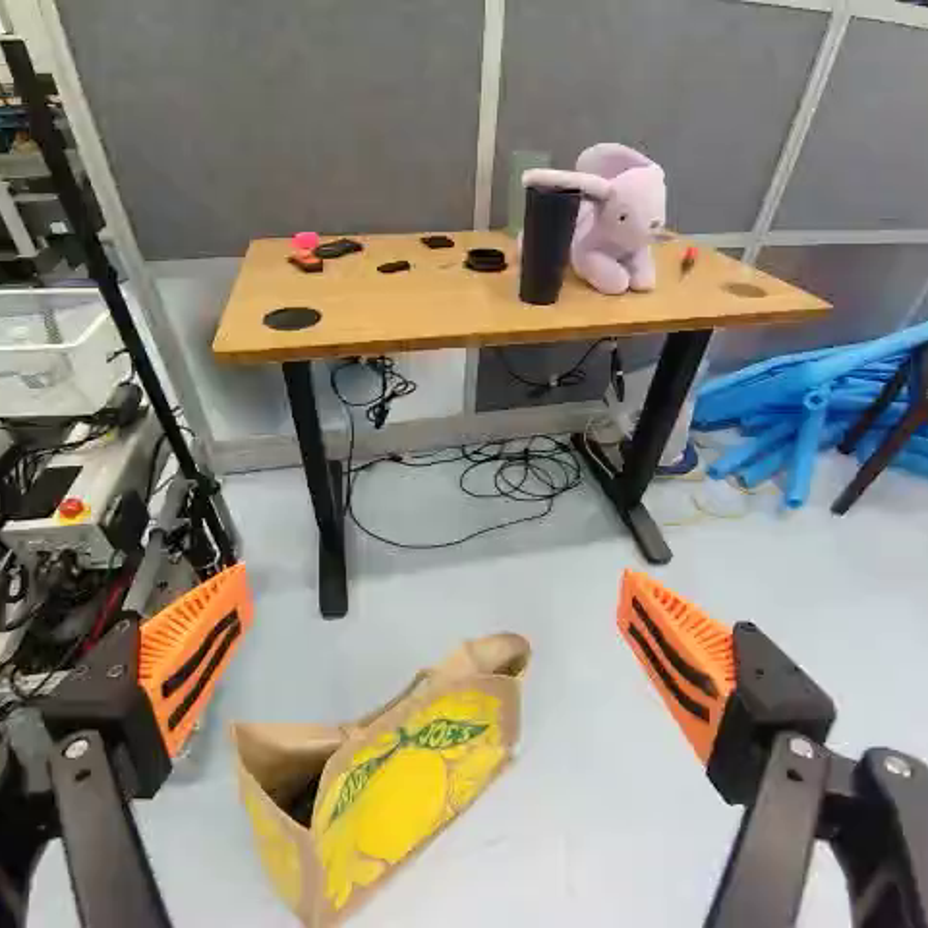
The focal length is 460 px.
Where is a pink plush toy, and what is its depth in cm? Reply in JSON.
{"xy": [619, 182], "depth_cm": 76.2}
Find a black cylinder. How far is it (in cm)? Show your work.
Pixel: (551, 213)
Edges: (522, 244), (568, 247)
Apparent span = √((568 - 522)² + (247 - 244)²) = 46 px
Physical span ≈ 7.4 cm
Distance = focal length × physical span / apparent span = 460 × 7.4 / 46 = 74.0 cm
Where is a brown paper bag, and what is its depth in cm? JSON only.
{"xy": [374, 783], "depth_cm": 69.5}
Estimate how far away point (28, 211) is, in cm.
244.0
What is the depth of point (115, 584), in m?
0.706
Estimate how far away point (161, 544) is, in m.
0.779
